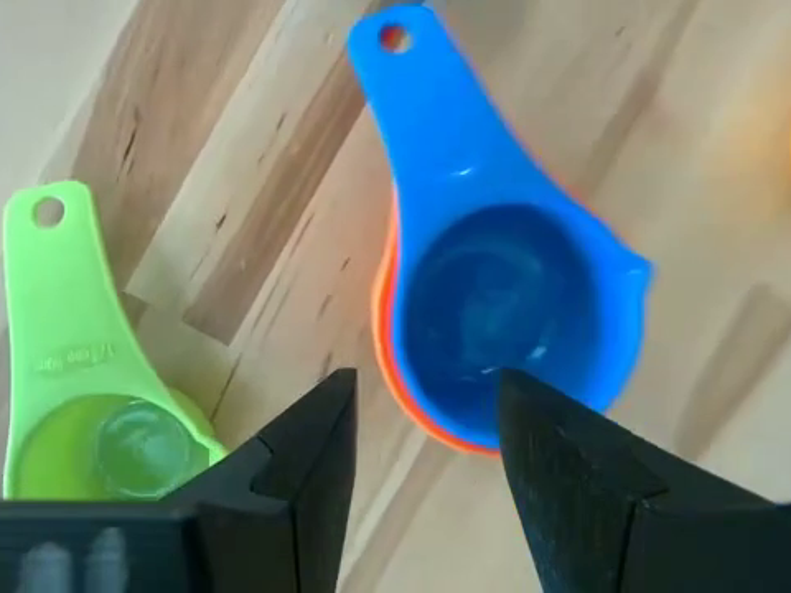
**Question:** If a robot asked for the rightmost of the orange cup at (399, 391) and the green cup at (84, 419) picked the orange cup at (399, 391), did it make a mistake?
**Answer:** no

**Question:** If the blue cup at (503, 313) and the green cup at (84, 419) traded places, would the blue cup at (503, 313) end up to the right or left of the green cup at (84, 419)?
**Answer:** left

